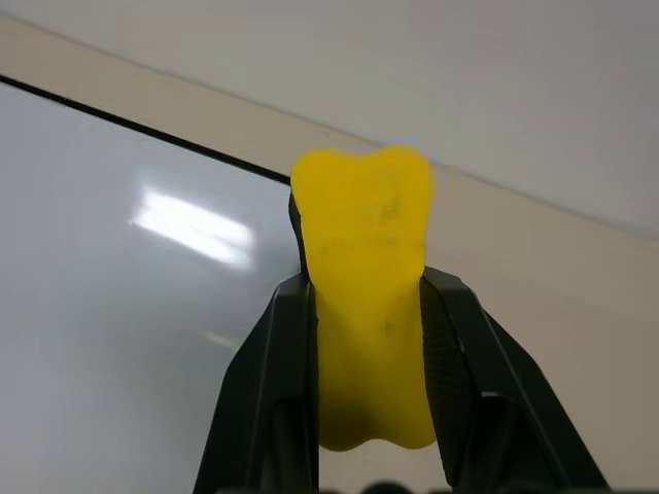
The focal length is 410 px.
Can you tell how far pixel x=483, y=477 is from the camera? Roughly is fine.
7 centimetres.

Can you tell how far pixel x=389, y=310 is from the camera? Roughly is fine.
9 centimetres.

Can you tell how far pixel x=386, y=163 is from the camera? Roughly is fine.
10 centimetres.

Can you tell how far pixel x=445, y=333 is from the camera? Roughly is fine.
7 centimetres.

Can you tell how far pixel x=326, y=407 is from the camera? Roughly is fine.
9 centimetres.

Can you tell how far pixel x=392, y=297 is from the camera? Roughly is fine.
9 centimetres.

